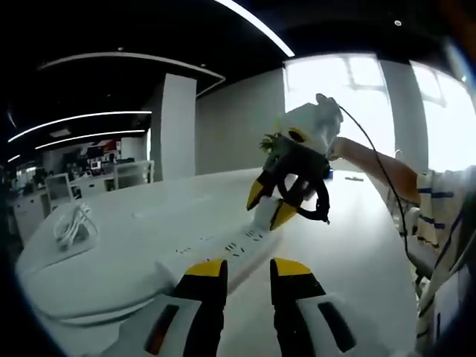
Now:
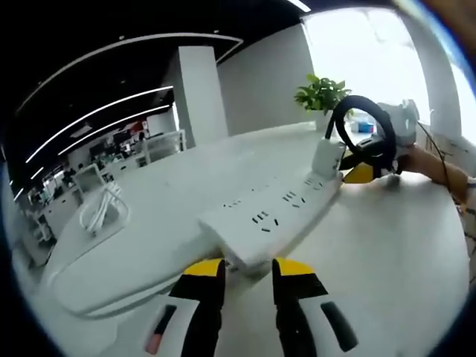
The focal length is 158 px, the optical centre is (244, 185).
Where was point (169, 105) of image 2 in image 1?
[145, 131]
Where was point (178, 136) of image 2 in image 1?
[147, 165]
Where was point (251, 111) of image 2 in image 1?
[221, 150]
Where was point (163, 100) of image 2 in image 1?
[140, 123]
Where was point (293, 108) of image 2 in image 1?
[258, 154]
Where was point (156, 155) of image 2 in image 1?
[124, 180]
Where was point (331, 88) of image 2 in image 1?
hidden
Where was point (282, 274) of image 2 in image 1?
on the gripper
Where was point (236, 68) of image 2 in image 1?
[213, 105]
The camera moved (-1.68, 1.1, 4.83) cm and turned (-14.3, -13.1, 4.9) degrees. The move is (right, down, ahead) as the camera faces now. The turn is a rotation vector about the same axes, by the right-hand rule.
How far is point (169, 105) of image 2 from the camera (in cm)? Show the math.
In image 1: (145, 131)
Lens distortion: too large to triangulate
Depth by eye ≈ 423.3 cm
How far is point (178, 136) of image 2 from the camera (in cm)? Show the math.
In image 1: (147, 165)
Lens distortion: too large to triangulate
Depth by eye ≈ 138.9 cm
